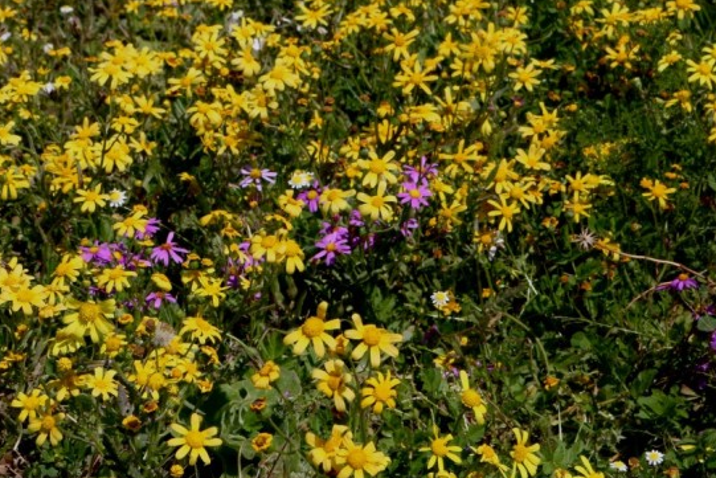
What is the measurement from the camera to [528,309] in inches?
137

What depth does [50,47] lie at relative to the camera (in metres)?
4.55

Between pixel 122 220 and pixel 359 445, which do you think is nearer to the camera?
pixel 359 445

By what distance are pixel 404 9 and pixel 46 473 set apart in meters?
2.07

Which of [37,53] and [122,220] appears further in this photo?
[37,53]

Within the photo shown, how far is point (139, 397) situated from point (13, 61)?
2438 millimetres

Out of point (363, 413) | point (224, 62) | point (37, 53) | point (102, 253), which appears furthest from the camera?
point (37, 53)

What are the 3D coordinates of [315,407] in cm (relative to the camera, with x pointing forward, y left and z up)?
(302, 11, -45)

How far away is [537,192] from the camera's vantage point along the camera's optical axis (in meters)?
3.47

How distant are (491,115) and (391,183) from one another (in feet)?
2.20

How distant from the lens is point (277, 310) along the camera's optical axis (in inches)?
137

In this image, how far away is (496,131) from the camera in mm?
3667

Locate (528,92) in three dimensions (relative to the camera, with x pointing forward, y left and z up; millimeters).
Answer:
(4027, -618, 532)

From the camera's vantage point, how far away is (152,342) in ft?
9.02

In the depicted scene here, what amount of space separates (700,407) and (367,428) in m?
1.10

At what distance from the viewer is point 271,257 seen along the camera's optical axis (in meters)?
2.99

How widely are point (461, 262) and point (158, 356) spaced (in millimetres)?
1184

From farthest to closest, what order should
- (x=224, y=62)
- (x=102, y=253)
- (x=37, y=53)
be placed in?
(x=37, y=53)
(x=224, y=62)
(x=102, y=253)

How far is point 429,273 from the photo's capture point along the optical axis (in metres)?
3.55

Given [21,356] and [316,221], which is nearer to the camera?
[21,356]

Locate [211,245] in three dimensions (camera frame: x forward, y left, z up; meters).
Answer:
(3.53, 0.47, -0.02)

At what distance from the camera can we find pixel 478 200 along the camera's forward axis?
11.2ft

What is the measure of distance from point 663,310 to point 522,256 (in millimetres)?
450
